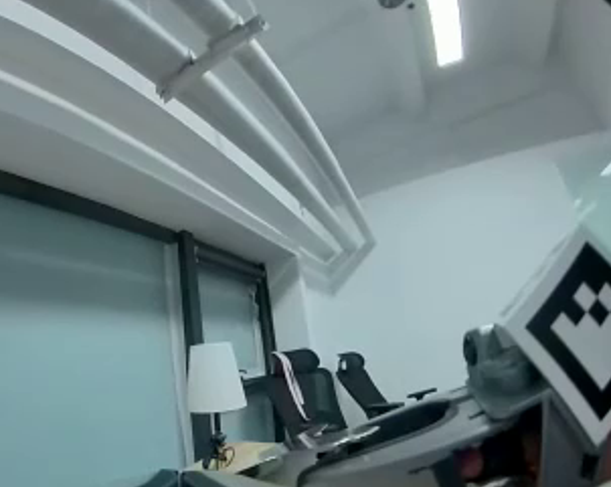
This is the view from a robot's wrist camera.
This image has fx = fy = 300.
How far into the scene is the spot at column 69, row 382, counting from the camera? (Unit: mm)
approximately 749 mm
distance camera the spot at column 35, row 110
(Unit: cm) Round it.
approximately 65 cm
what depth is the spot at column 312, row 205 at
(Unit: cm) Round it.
approximately 211 cm
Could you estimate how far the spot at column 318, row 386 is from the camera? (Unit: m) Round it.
approximately 1.87 m
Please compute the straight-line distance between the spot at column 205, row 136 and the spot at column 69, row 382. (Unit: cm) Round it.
approximately 116 cm
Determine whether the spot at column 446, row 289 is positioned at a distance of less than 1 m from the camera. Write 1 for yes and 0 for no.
0
